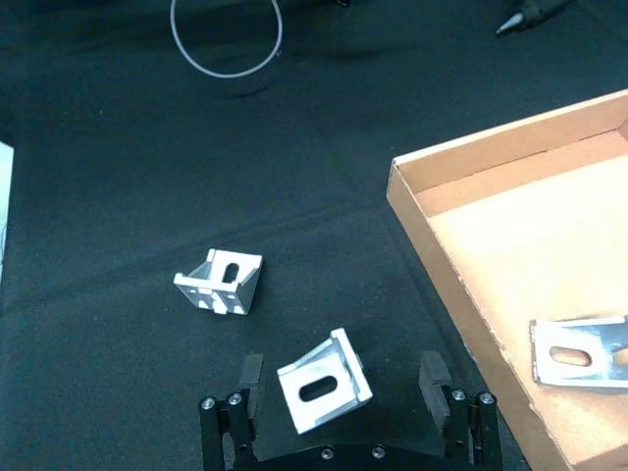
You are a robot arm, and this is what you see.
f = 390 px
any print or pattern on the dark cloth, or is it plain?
plain, a few faint creases
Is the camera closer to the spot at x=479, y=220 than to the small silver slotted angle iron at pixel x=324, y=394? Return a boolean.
false
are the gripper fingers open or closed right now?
open
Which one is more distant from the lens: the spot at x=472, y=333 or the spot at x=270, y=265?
the spot at x=270, y=265
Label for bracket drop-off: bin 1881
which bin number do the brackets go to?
The brackets go to bin 1881.
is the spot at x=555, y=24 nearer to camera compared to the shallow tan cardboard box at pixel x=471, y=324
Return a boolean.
false
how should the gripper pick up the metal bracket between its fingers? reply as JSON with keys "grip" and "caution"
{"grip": "close both fingers evenly on opposite sides of the bracket", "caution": "the angled shape can twist, so check it's held firmly before lifting"}
